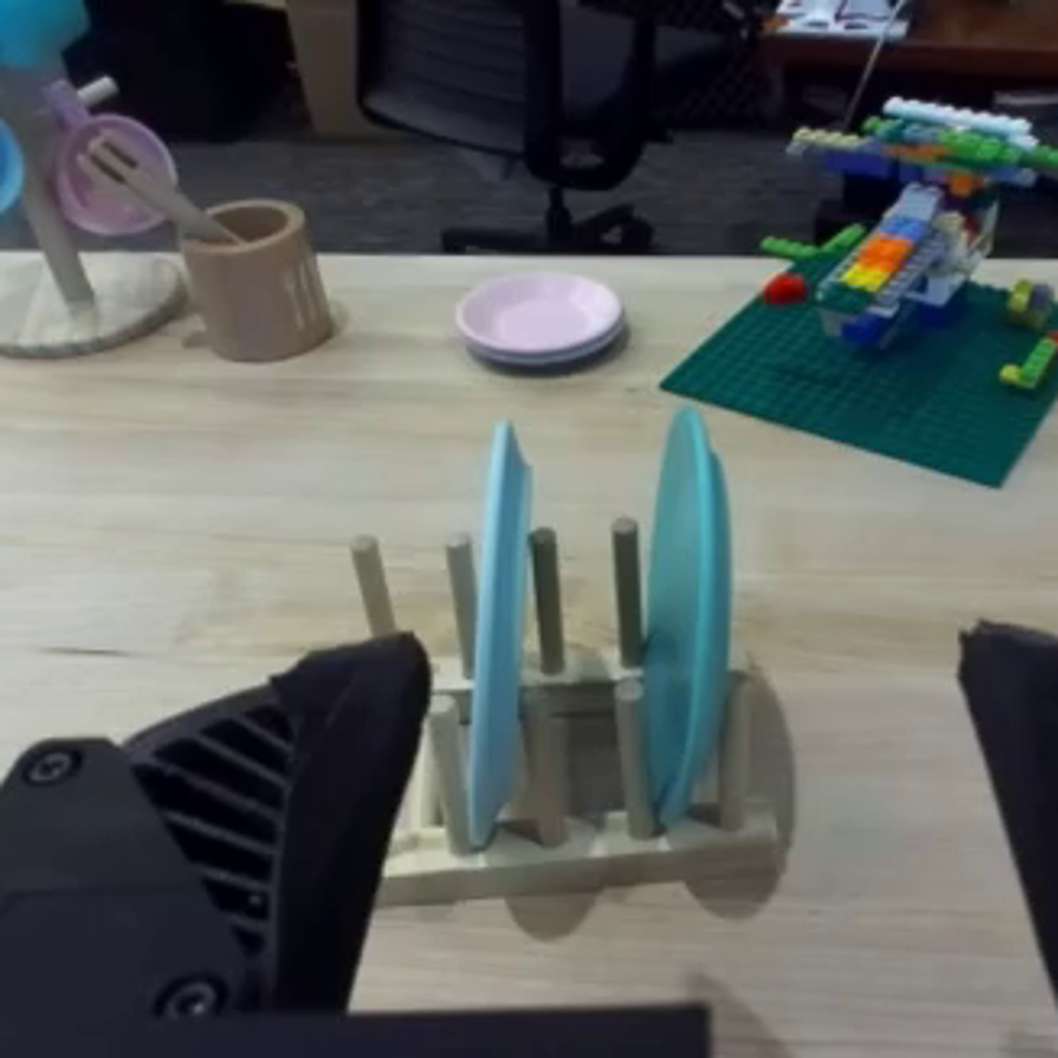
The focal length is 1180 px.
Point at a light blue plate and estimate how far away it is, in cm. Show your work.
Pixel: (496, 632)
Edges: (488, 843), (507, 423)
Size in pixels = √((507 - 488)² + (843 - 423)²) = 420 px
Real size ≈ 10.6 cm
Distance from the camera = focal length · real size / size in pixels = 1180 · 10.6 / 420 = 29.8 cm
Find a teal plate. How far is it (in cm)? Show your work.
Pixel: (681, 616)
Edges: (677, 821), (698, 420)
Size in pixels = √((698 - 677)² + (821 - 420)²) = 402 px
Real size ≈ 10.2 cm
Distance from the camera = focal length · real size / size in pixels = 1180 · 10.2 / 402 = 29.9 cm
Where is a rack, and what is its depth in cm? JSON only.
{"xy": [580, 823], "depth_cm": 33.7}
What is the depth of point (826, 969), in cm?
31.6
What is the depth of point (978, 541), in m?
0.452
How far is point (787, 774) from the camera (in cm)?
36.7
